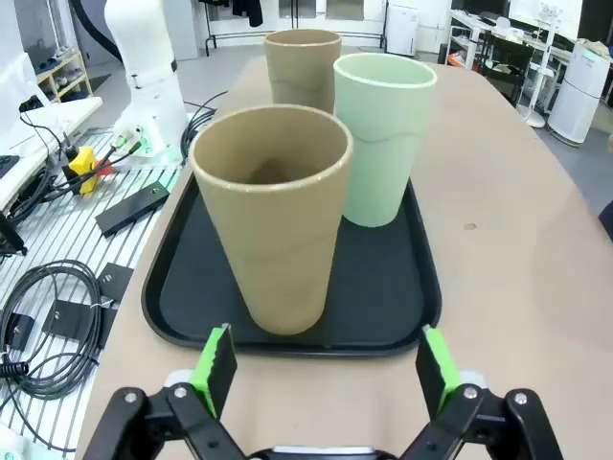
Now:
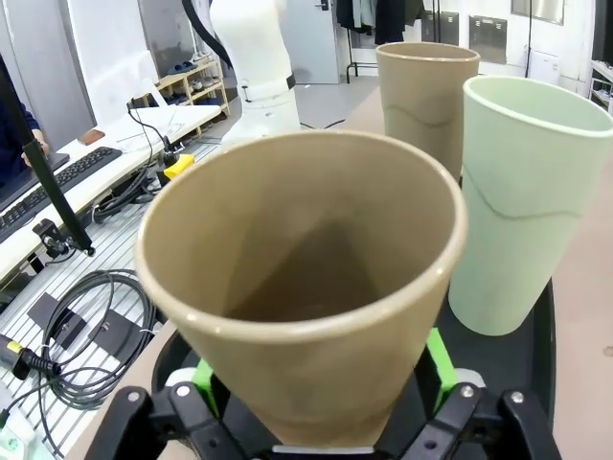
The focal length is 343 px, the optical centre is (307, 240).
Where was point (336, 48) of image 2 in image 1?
[195, 24]
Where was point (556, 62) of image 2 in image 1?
[414, 14]
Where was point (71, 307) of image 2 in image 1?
[16, 310]
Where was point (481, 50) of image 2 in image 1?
[337, 9]
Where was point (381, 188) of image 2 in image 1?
[301, 130]
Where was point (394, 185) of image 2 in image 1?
[308, 127]
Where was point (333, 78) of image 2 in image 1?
[193, 53]
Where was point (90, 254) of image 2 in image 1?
[24, 254]
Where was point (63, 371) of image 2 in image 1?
[29, 370]
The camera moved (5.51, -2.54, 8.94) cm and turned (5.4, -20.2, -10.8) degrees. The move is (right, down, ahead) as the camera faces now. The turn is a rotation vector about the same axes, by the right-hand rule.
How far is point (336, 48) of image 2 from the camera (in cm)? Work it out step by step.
In image 1: (195, 24)
Lens distortion: too large to triangulate
Estimated depth ≈ 348.2 cm
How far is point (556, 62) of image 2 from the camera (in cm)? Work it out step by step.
In image 1: (414, 14)
Lens distortion: too large to triangulate
Estimated depth ≈ 252.0 cm
